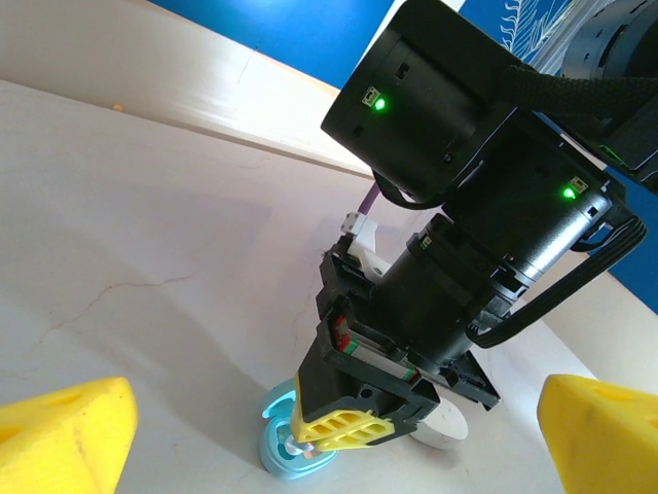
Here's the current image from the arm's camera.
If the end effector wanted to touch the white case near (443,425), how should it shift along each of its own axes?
right 0.094 m / down 0.212 m / forward 0.173 m
